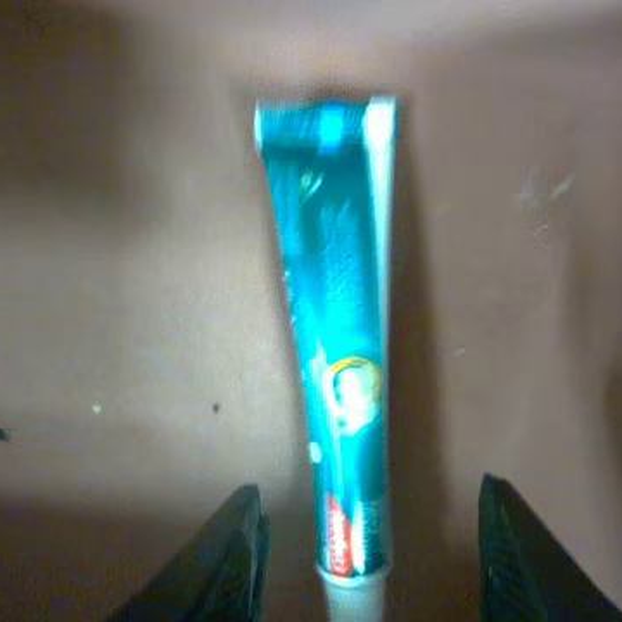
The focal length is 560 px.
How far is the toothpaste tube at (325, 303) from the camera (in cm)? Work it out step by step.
Actual size ~ 12.9 cm
Opposite edges: (325, 102), (325, 579)
Size in the image = 579 - 102 = 477 px
Depth = focal length * actual size / size in the image = 560 * 12.9 / 477 = 15.1 cm
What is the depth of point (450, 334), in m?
0.161
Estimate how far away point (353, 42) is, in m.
0.143
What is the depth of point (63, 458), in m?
0.175
